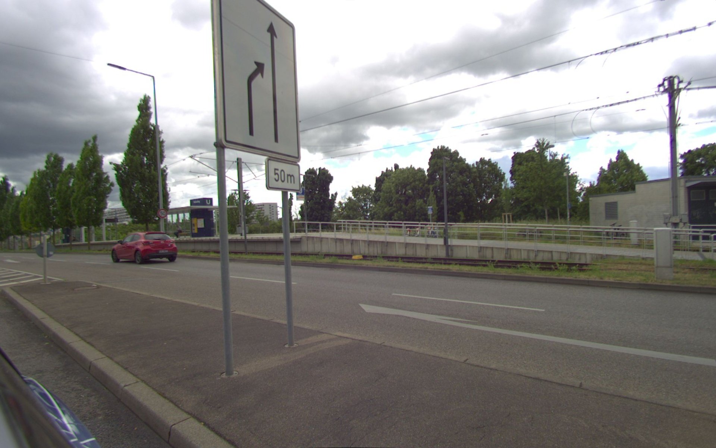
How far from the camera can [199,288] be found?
31.9 feet

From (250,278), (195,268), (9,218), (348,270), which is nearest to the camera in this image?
(250,278)

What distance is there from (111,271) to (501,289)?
14123 millimetres

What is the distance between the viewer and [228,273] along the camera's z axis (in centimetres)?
1290

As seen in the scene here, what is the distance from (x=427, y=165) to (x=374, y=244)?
29445mm

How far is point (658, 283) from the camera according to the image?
7.98m

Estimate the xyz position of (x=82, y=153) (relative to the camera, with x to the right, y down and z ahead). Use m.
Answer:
(-23.48, -5.85, 32.31)

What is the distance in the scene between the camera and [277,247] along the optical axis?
25572 mm

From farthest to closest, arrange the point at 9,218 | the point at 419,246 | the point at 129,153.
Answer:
the point at 9,218 → the point at 129,153 → the point at 419,246

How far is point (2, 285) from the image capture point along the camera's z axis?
10855 mm

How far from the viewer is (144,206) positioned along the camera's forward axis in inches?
995

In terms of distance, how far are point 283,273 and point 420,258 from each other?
293 inches

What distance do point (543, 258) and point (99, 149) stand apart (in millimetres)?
36217

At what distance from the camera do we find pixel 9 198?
176ft

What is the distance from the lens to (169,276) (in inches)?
495

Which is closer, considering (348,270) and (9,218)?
(348,270)

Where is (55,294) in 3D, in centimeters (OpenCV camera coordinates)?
(-654, 154, 819)

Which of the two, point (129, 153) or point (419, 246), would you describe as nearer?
point (419, 246)

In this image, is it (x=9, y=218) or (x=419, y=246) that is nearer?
(x=419, y=246)

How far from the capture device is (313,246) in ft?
77.2

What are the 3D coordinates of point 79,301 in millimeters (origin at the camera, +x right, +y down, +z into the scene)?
(-5325, 1488, 7253)

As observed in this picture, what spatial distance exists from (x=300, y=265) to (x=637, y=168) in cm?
4164

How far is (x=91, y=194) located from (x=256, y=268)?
2617 cm
